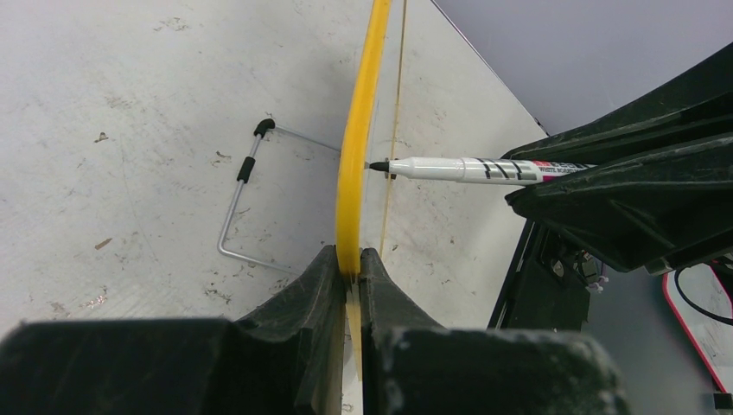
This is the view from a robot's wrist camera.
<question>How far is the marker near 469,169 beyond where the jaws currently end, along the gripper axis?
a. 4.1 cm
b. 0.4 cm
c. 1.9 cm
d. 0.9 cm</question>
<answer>c. 1.9 cm</answer>
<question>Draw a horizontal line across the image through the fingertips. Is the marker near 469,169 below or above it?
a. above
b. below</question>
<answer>a. above</answer>
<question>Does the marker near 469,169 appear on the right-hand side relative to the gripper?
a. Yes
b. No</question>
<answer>a. Yes</answer>
